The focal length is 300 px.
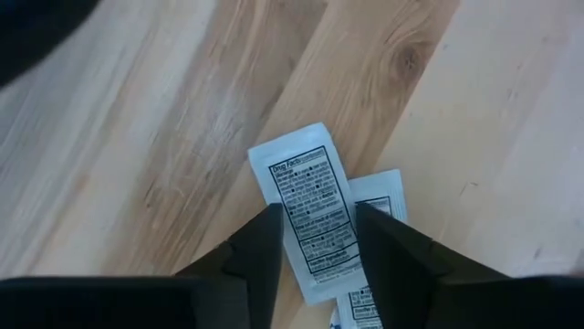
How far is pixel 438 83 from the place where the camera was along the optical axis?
0.112m

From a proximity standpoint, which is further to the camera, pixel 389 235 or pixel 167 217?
pixel 167 217

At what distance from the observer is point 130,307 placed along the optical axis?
0.036 meters

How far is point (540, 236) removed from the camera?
4.51 inches

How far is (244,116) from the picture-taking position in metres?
0.111

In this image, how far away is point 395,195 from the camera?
4.43 inches

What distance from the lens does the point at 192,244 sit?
11.2cm

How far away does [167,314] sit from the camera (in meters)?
0.036

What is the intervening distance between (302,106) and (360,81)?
0.079 feet

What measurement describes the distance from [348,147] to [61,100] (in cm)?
10.9

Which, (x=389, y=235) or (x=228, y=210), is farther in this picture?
(x=228, y=210)

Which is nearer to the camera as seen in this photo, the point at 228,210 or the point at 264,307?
the point at 264,307

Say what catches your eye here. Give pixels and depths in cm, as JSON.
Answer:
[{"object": "square packet", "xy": [307, 206], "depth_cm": 11.1}]

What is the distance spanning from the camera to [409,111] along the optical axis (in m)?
0.112

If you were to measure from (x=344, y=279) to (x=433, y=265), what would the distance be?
56 millimetres

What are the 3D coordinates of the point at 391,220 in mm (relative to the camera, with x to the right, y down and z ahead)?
(29, 16, 89)

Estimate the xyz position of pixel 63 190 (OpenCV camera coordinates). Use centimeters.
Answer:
(-8.7, 0.9, 11.0)

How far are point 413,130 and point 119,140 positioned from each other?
4.37 inches
